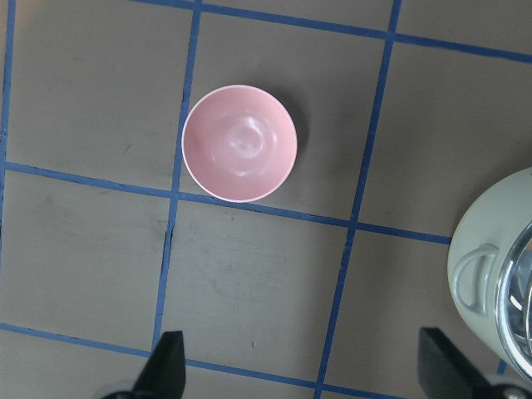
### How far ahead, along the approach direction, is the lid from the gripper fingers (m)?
Approximately 0.213 metres.

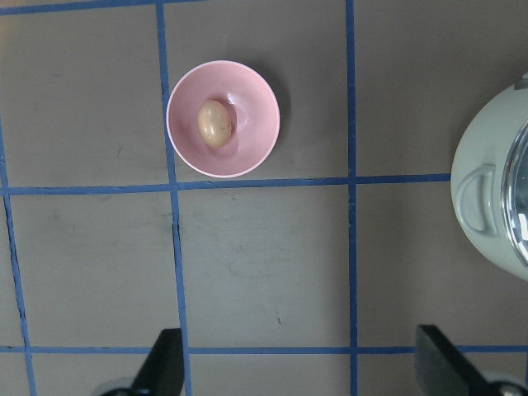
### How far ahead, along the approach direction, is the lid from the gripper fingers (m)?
Approximately 0.202 metres.

